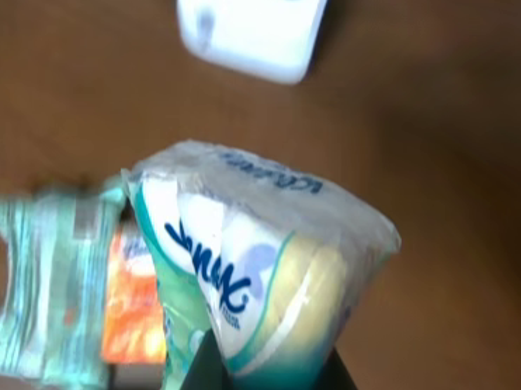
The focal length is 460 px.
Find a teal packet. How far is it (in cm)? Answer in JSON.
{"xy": [38, 345], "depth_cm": 25.1}
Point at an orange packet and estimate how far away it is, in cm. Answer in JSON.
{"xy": [132, 324], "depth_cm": 25.8}
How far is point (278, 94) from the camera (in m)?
0.32
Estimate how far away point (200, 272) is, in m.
0.08
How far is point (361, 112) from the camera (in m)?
0.31
